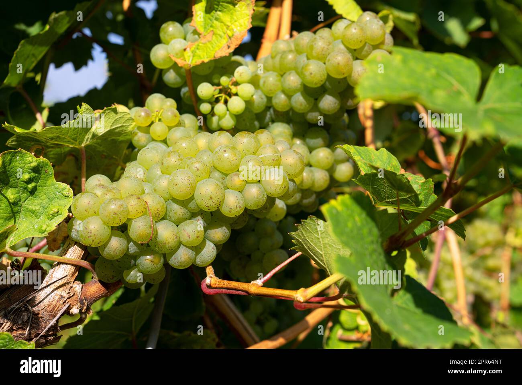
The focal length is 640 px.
Q: At what distance from the camera does the reddish vine stem @ (194,97) appear, in inches? No need to be exact.
A: 14
Q: Who's farther from the camera here, the green grape leaf @ (380,293) or the single round grape @ (209,194)?
A: single round grape
Q: How far away does the grape stem @ (51,258) sit from the point where this was shot, in inches? No need to be exact.
A: 11
